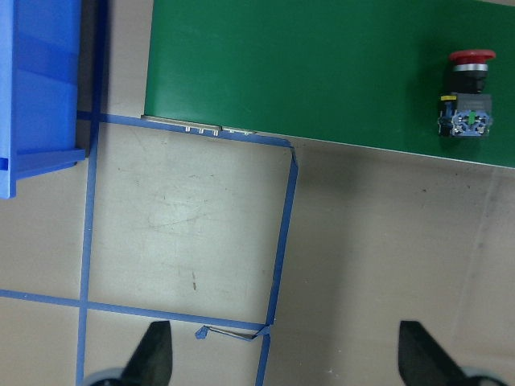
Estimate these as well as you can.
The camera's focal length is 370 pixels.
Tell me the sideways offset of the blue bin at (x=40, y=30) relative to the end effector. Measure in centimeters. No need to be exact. 22 cm left
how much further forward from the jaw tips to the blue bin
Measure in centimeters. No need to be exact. 20 cm
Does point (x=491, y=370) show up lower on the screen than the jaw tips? yes
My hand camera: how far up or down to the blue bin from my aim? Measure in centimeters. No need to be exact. 19 cm up
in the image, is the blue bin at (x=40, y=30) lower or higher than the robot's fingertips higher
